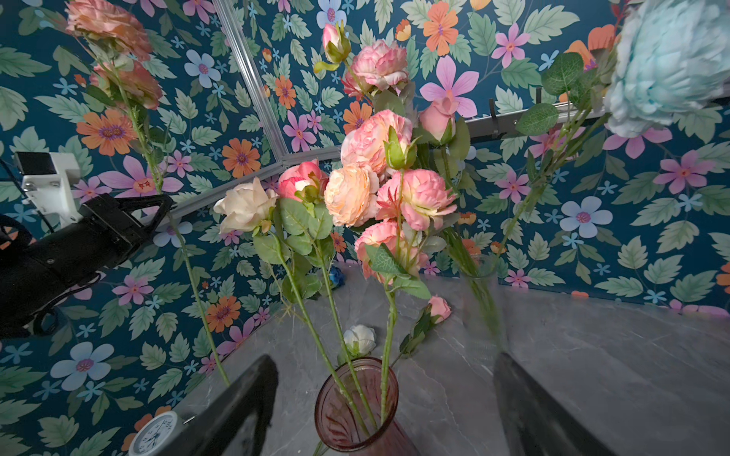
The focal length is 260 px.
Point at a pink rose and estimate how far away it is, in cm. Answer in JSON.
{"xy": [353, 184], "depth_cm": 27.5}
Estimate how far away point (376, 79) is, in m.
0.265
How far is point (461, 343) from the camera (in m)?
0.564
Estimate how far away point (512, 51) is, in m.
0.455
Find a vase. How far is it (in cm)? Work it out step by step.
Pixel: (483, 296)
Edge pixels: (463, 313), (502, 310)
Span in the image = √((502 − 463)² + (313 − 310)²) = 39 px
Actual span ≈ 7.1 cm
Depth = focal length × actual span ÷ span in the image = 260 × 7.1 ÷ 39 = 47.3 cm
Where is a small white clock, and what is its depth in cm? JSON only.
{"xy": [161, 431], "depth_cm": 51.7}
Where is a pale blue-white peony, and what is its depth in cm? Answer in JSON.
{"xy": [673, 48], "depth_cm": 14.9}
